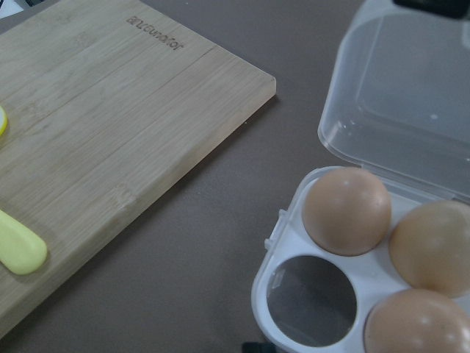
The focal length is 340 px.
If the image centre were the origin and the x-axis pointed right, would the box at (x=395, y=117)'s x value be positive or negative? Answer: positive
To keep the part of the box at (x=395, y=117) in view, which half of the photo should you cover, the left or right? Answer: left
